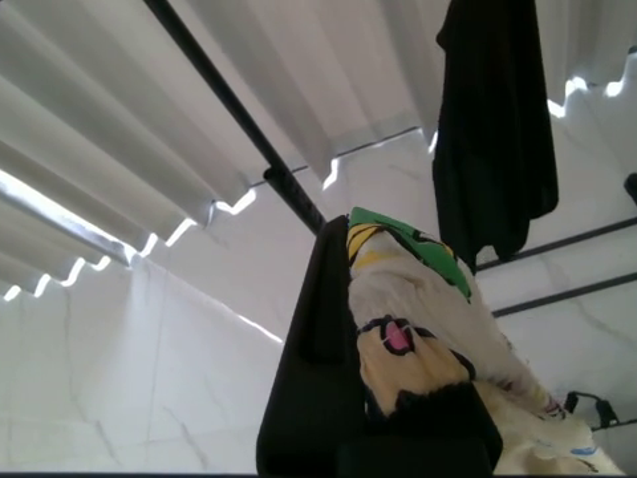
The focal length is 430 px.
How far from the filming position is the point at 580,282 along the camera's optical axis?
109.4 centimetres

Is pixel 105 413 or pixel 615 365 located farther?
pixel 105 413

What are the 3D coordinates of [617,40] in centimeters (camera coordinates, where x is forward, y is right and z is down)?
(120.2, 84.1, -55.8)

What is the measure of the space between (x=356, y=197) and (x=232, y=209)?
51.7 centimetres

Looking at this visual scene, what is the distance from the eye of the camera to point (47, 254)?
1788 millimetres

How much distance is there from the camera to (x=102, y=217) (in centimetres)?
163.2

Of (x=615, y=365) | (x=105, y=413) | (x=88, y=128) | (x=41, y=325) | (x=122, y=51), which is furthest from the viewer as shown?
(x=41, y=325)

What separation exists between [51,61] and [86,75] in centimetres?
8.7

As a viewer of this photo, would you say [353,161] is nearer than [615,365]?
No

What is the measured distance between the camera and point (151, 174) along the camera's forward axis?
1.50 meters

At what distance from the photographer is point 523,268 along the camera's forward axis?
3.827 feet

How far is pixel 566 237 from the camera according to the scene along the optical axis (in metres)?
1.16

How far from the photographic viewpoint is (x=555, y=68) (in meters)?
1.25

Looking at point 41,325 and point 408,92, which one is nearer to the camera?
point 408,92

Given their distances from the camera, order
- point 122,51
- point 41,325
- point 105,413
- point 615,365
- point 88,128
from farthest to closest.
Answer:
point 41,325, point 105,413, point 88,128, point 122,51, point 615,365

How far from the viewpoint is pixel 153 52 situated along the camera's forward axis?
3.808 ft

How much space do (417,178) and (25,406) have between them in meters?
1.73

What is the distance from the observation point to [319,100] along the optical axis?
1402mm

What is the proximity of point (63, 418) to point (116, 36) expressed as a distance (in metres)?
1.34

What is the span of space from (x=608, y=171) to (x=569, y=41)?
0.38 meters

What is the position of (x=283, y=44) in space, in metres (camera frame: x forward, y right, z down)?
(1.206, -0.098, -0.547)

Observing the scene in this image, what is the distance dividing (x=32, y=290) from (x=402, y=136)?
69.96 inches

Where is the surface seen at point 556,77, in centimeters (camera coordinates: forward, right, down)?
(126.8, 70.5, -47.8)
